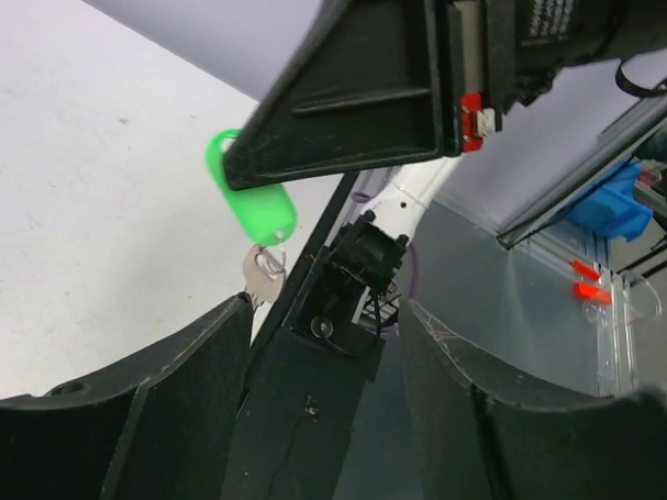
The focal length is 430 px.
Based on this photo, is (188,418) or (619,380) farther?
(619,380)

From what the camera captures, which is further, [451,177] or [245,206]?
[451,177]

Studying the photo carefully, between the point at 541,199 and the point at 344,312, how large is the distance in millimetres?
395

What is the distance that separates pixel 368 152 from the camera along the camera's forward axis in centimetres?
16.4

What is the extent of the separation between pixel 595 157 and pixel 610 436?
706 millimetres

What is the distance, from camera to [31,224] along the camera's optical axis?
504 millimetres

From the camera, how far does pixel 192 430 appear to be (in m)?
0.093

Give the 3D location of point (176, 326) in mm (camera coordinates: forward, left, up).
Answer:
(503, 183, -90)

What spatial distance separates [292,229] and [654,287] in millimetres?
2678

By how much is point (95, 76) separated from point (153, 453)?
0.727m

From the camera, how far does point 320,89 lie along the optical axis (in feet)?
0.505

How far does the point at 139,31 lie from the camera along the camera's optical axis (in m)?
0.759

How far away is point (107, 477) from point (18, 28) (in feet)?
2.672

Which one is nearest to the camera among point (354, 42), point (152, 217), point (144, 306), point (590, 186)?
point (354, 42)

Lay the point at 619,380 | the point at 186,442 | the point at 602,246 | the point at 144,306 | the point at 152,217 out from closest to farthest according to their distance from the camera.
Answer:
the point at 186,442
the point at 144,306
the point at 152,217
the point at 619,380
the point at 602,246

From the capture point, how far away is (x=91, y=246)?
1.694 feet

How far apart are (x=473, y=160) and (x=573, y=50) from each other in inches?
23.08

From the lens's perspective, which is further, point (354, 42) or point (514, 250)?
point (514, 250)

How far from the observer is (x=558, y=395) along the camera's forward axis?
0.224 feet

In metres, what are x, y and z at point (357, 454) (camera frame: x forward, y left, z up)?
(0.500, -0.028, -0.239)

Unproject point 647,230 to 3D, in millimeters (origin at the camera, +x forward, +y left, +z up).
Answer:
(1285, -951, 60)

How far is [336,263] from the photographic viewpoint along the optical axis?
1.759 ft

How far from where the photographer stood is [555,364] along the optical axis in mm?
686
